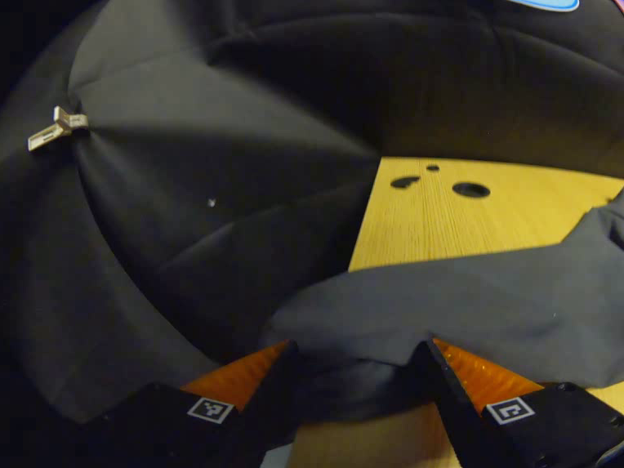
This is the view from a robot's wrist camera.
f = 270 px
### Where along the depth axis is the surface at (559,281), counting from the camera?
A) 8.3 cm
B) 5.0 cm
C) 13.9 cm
C

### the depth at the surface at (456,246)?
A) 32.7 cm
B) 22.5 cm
B

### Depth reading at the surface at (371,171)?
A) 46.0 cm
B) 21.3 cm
A

